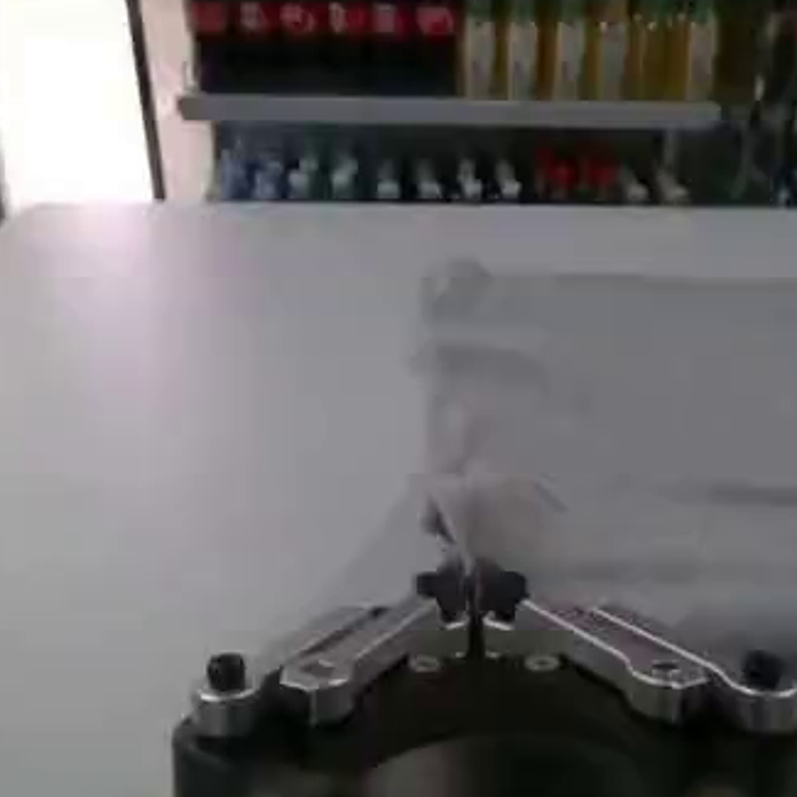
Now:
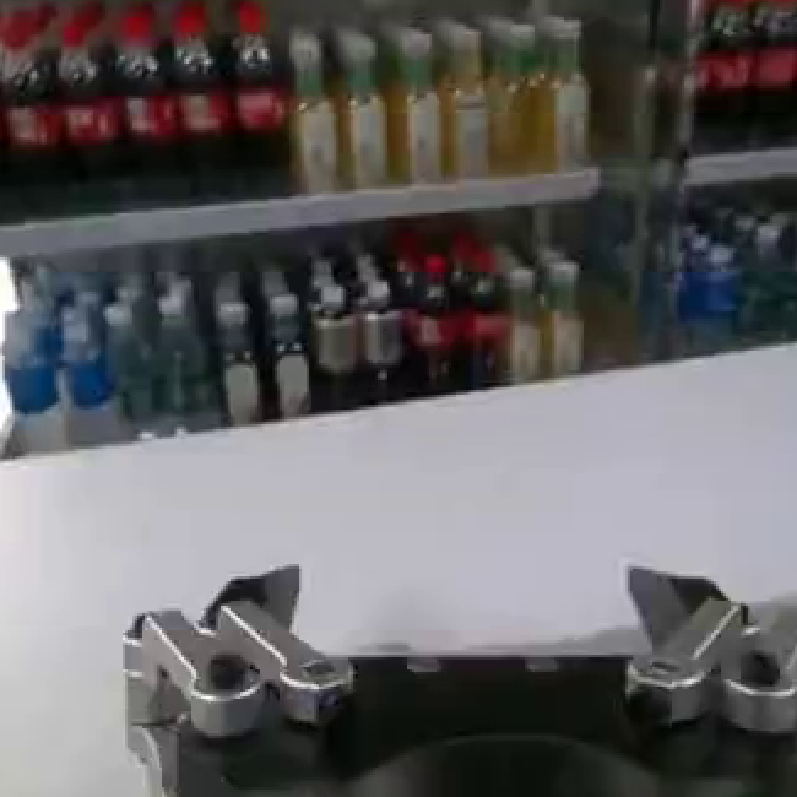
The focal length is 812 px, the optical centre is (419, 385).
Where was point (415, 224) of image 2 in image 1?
[551, 137]
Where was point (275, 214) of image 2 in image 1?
[436, 111]
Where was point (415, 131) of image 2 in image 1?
[562, 54]
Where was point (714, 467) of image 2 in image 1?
[681, 255]
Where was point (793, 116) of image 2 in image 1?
out of view
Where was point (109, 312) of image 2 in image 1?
[292, 177]
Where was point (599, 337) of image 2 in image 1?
hidden
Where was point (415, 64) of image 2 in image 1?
out of view
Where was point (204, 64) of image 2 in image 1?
out of view
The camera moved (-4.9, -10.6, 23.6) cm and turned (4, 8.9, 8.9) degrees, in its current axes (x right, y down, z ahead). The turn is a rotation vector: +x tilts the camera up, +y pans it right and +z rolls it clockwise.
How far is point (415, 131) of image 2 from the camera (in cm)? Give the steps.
Same point in image 1: (562, 54)
Lens distortion: small
Corrected for the turn = (562, 54) rotated by (-4, -8.9, -8.9) degrees = (386, 114)
Parallax in x = 386 - 415 = -29 px
Pixels from centre = 386 - 419 = -33 px
Depth = (focal length · move right - pixels from centre · move ahead) / parallax = (812 · (-4.9) - (-33) · 23.6) / (-29) = (-3978.8 - (-778.8)) / (-29) = -3200 / (-29) = 110.3 cm
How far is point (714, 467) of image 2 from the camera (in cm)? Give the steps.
Same point in image 1: (681, 255)
Lens distortion: small
Corrected for the turn = (681, 255) rotated by (-4, -8.9, -8.9) degrees = (528, 288)
Parallax in x = 528 - 714 = -186 px
Pixels from centre = 528 - 419 = 109 px
Depth = (focal length · move right - pixels from centre · move ahead) / parallax = (812 · (-4.9) - 109 · 23.6) / (-186) = (-3978.8 - 2572.4) / (-186) = -6551.2 / (-186) = 35.2 cm
